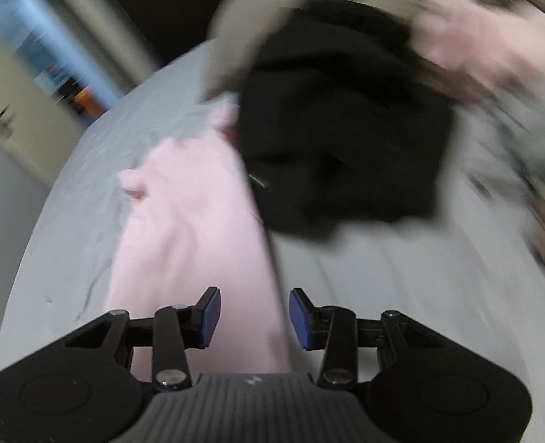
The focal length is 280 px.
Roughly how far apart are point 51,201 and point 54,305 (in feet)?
1.915

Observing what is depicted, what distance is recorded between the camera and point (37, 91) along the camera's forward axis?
157.4 centimetres

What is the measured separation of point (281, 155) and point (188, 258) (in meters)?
0.152

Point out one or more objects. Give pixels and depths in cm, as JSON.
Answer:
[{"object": "black garment", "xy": [345, 122], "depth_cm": 28.7}]

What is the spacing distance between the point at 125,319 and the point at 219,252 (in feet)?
0.661

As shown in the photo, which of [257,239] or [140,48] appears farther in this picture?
[140,48]

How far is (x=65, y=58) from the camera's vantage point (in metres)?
2.263

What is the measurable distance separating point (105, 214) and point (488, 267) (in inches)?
24.86

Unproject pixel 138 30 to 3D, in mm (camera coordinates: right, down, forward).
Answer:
(-984, -1448, 1599)

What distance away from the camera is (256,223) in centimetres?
29.4

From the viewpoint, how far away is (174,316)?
89 millimetres

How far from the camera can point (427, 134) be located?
0.873 ft

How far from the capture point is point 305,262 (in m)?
0.281

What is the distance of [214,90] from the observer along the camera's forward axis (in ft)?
1.320

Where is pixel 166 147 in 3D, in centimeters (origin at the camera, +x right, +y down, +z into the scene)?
(-17.0, -12.1, 42.7)

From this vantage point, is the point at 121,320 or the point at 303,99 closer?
the point at 121,320

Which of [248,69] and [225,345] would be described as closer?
[225,345]

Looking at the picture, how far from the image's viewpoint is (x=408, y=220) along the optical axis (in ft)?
0.843
